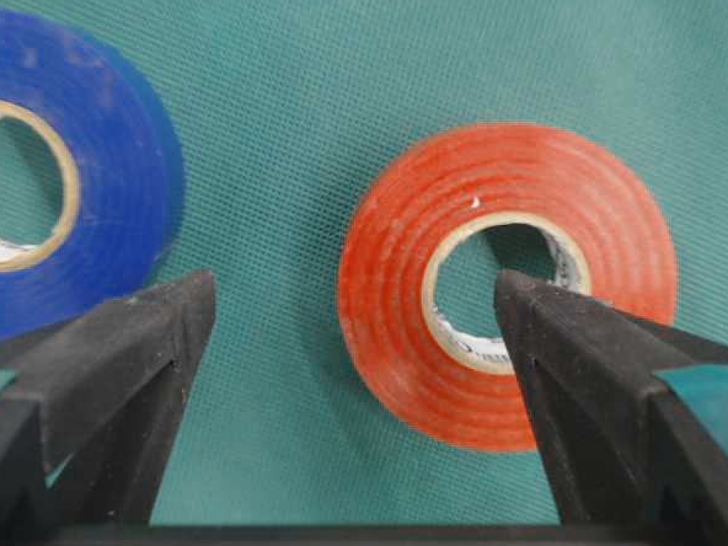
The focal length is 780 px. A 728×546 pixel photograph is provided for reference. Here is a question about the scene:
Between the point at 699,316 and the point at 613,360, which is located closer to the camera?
the point at 613,360

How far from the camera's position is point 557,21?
0.181 meters

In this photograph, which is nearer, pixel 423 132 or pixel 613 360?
pixel 613 360

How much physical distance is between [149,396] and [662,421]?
0.085 m

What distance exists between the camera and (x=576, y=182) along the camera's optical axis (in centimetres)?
16.8

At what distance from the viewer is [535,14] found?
181 mm

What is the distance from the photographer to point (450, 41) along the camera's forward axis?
181mm

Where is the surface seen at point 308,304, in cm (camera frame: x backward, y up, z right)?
(-19.2, -0.8, -1.4)

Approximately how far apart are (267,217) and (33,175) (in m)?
0.056

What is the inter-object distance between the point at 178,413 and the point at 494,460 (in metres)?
0.090

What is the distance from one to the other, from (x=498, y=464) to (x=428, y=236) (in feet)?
0.219

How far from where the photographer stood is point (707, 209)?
189mm

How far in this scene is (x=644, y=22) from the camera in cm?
18.1

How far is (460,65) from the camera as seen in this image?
0.182 metres

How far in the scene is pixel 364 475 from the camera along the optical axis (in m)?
0.199

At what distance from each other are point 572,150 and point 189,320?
0.286 feet

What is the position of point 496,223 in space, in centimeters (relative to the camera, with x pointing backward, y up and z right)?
(-16.9, 1.1, 2.9)

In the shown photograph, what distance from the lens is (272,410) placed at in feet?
0.643

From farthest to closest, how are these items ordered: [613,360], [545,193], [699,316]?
[699,316], [545,193], [613,360]

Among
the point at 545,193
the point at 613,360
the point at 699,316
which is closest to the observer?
the point at 613,360

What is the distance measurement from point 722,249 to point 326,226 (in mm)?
96

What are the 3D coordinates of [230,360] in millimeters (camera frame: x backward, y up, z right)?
(-194, -22, -33)
